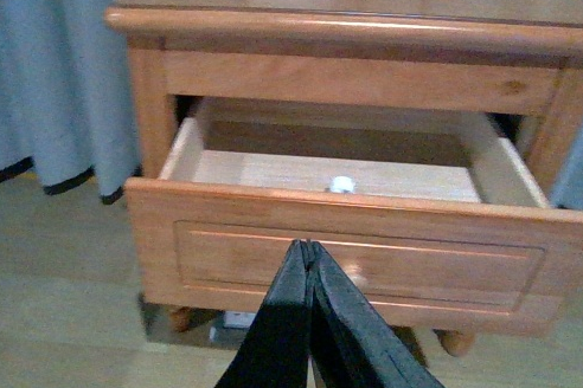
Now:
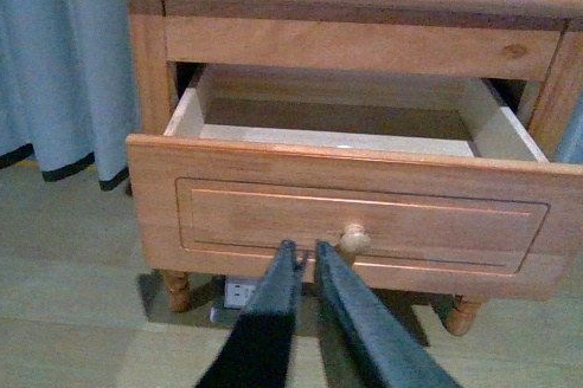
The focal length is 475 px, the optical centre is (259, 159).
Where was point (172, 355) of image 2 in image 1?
[172, 376]
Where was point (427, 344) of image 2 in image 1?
[425, 365]
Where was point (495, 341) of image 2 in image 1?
[493, 361]
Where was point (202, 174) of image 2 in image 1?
[200, 217]
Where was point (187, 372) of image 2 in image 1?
out of view
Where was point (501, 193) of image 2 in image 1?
[498, 238]
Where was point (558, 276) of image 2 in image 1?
[554, 314]
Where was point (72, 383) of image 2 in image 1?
out of view
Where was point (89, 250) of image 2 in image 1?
[90, 266]
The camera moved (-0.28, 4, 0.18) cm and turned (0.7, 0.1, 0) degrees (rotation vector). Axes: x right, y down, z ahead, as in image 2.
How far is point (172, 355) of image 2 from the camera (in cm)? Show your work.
In image 1: (172, 376)
Lens distortion: small
Without the rotation = (172, 376) rotated by (-0.7, -0.1, 0) degrees = (171, 383)
Disparity in y = 383 - 355 = 28 px
Pixels from centre = 383 - 159 = 224 px
Depth = (focal length * move down - pixels from centre * move ahead) / disparity = (475 * 4 - 224 * 0.18) / 28 = (1900 - 40.32) / 28 = 1859.68 / 28 = 66.4 cm
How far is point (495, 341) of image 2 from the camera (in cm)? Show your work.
In image 1: (493, 361)
Lens distortion: small
Without the rotation = (493, 361) rotated by (-0.7, -0.1, 0) degrees = (493, 368)
Disparity in y = 368 - 341 = 27 px
Pixels from centre = 368 - 159 = 209 px
Depth = (focal length * move down - pixels from centre * move ahead) / disparity = (475 * 4 - 209 * 0.18) / 27 = (1900 - 37.62) / 27 = 1862.38 / 27 = 69.0 cm
